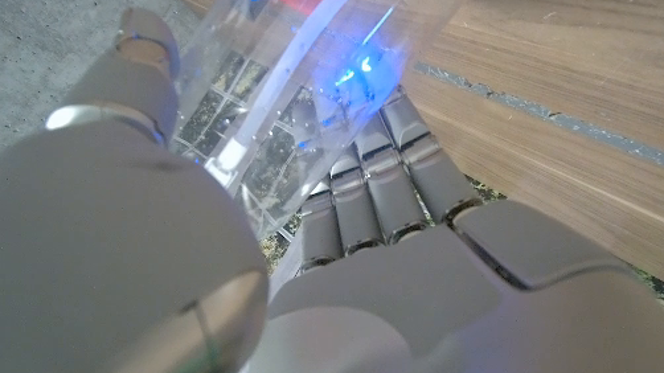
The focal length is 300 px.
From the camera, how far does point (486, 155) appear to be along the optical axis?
16.35 inches

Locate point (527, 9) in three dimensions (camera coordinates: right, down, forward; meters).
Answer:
(0.134, -0.111, 0.191)

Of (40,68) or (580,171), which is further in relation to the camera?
(40,68)

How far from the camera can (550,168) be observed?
1.093ft

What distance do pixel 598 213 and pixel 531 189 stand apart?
81 millimetres

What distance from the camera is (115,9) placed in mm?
776

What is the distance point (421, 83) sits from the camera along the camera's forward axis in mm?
367

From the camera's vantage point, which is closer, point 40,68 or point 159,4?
point 40,68

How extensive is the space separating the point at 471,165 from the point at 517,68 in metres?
0.262

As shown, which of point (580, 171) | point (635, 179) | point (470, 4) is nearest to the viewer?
point (470, 4)

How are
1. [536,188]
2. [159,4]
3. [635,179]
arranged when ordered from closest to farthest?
[635,179]
[536,188]
[159,4]

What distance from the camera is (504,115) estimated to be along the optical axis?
1.006 ft

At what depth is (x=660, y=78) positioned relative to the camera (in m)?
0.169

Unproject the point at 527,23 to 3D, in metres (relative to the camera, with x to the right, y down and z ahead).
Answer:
(0.140, -0.107, 0.199)

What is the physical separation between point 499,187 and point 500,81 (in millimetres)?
266

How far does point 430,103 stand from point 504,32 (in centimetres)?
17.9

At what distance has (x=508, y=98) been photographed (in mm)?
280

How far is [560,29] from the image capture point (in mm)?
187

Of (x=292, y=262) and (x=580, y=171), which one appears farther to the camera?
(x=292, y=262)

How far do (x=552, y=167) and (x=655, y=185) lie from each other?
9.1cm

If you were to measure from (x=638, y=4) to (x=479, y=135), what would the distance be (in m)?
0.238

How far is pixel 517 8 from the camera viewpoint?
19.5 centimetres

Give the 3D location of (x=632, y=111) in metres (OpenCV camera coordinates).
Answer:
(0.222, -0.051, 0.201)
